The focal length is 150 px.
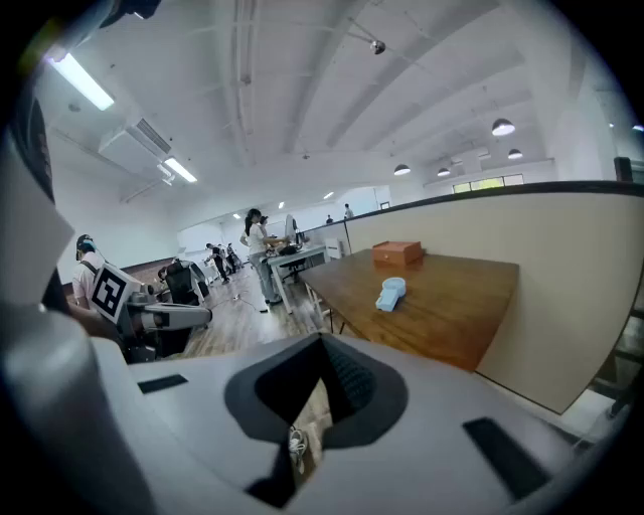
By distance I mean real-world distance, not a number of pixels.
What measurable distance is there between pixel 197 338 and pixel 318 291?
2361mm

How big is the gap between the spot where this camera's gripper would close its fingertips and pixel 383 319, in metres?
0.32

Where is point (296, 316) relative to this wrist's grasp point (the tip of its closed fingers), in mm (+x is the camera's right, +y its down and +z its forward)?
(-372, 700, 1801)

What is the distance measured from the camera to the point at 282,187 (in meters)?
4.25

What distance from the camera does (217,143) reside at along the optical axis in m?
2.61

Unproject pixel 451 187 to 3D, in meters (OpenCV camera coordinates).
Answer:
(4.704, -2.673, 4.410)

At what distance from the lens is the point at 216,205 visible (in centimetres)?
379.1

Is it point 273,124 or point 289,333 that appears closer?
point 289,333

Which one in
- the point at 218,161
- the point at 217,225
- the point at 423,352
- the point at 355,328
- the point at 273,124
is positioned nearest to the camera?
the point at 423,352

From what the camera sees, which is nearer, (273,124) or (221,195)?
(273,124)

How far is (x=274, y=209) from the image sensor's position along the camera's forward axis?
517.9cm

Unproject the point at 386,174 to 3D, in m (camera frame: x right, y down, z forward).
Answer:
(2.266, -3.113, 4.955)

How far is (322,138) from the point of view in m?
3.58

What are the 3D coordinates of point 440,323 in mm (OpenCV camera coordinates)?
(261, 146, 283)

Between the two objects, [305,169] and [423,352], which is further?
[305,169]

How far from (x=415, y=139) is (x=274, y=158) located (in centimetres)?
444.8

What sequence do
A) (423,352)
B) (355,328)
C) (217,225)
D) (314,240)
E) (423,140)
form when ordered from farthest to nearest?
1. (217,225)
2. (423,140)
3. (314,240)
4. (355,328)
5. (423,352)

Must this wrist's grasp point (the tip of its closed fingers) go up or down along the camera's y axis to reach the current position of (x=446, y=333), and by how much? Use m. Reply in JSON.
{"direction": "down", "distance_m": 0.103}

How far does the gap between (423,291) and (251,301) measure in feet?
9.93

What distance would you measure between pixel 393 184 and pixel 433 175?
1.88m

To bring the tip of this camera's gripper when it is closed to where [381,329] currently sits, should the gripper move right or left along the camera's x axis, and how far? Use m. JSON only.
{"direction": "right", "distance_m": 0.142}

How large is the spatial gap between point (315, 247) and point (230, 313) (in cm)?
195.6

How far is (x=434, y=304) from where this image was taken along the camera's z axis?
35.3cm

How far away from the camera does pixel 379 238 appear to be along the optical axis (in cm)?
106.2

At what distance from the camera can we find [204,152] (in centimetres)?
268.3

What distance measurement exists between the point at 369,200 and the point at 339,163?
194.3 centimetres

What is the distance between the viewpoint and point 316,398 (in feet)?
2.71
